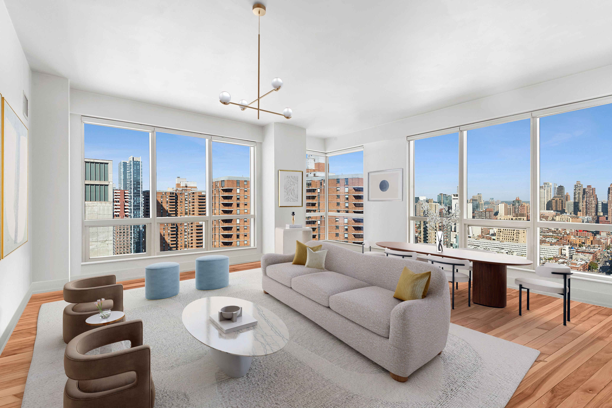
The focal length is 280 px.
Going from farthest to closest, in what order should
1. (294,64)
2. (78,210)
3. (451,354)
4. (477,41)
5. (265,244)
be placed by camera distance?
(265,244), (78,210), (294,64), (477,41), (451,354)

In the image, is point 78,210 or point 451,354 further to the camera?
point 78,210

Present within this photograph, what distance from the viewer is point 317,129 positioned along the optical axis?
23.0 feet

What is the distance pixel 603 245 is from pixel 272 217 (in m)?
5.38

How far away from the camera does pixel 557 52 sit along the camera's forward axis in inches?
129

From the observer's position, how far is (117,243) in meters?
5.01

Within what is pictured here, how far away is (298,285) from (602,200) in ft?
13.8

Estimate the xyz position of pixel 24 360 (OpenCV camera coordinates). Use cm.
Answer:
(-235, 131, 237)

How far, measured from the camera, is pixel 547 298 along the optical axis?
13.0 ft

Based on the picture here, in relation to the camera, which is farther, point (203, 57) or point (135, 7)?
point (203, 57)

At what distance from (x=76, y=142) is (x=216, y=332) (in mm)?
4330

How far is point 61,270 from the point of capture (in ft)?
13.6

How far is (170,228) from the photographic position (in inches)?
218

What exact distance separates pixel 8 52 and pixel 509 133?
6.49 m

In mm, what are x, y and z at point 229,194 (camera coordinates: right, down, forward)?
(-1688, -202, 6246)

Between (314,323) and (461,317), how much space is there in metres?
1.74

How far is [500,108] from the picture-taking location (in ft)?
14.9

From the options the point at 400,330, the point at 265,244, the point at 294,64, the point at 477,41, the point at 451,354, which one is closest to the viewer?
the point at 400,330

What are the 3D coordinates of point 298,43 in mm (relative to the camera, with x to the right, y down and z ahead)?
(-87, -1760, 3119)

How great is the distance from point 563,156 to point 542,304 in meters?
2.14

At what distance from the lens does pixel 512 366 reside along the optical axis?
7.45 ft

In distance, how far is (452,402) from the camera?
1860 mm
